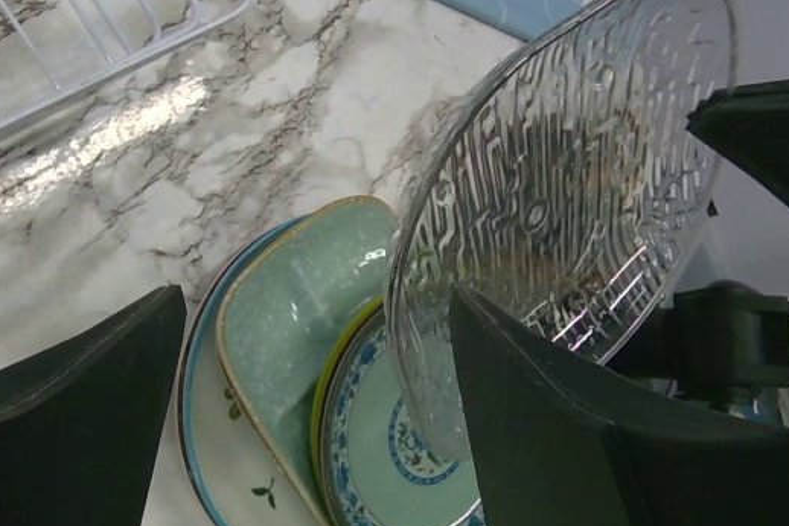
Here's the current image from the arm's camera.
* **distance from fingertips to the white blue-rimmed plate near 247,496:** 20 cm.
